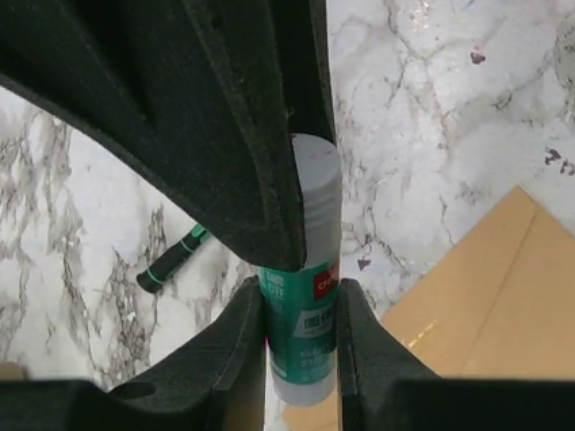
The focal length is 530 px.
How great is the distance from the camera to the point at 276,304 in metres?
0.127

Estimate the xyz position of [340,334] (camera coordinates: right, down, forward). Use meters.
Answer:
(0.010, 0.023, 0.102)

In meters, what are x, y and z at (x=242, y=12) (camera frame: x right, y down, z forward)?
(-0.006, -0.027, 0.071)

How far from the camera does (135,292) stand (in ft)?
1.414

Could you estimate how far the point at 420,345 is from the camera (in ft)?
1.090

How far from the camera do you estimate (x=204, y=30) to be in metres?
0.072

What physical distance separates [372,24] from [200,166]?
304 mm

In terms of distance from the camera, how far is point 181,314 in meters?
0.412

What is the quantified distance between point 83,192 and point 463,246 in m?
0.315

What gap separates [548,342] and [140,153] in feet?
0.940

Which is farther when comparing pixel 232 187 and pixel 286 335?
pixel 286 335

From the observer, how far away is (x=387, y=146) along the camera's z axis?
1.161ft

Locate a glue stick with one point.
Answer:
(305, 299)

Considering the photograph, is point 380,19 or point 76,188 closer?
point 380,19

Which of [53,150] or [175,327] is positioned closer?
[175,327]

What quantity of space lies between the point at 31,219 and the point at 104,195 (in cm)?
8.3

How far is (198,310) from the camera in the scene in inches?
16.00

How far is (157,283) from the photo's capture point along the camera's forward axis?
408mm
